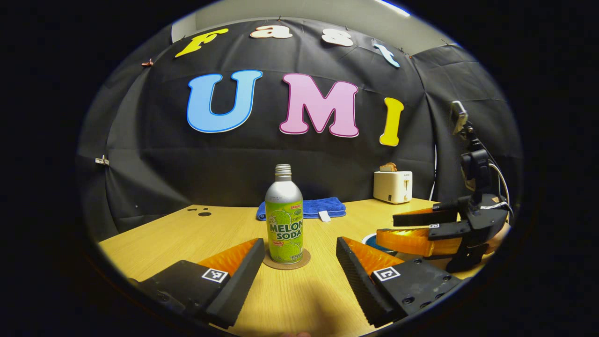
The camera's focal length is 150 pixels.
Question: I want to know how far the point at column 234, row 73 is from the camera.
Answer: 18.2 inches.

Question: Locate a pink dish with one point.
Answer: Not visible.

